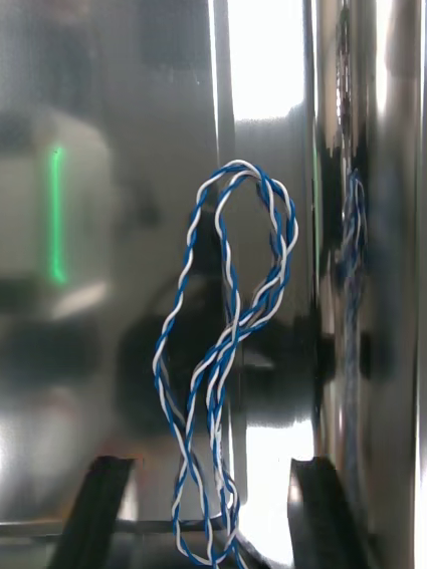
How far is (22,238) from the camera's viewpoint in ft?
0.408

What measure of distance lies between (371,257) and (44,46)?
0.114 meters

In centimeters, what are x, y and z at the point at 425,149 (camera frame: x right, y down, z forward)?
(4.9, -3.1, 9.0)

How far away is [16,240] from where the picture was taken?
125 millimetres

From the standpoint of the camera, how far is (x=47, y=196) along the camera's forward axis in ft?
0.402

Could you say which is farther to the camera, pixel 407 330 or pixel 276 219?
pixel 276 219

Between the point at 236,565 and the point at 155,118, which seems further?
the point at 236,565

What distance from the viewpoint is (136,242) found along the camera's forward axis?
0.124 m

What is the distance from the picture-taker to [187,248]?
0.124 meters

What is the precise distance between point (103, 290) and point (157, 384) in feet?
0.115

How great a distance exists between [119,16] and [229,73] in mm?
37

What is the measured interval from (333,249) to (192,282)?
4.5 cm

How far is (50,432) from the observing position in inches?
5.26

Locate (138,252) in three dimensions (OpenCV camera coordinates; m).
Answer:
(-0.024, -0.010, 0.125)

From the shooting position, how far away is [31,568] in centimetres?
14.2

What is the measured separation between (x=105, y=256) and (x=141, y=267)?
12mm

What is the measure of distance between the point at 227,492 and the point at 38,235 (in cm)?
10.5

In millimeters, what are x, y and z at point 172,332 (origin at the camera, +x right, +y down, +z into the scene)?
(-13, 15, 128)

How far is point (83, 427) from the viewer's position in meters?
0.133

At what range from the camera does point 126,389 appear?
13.1cm
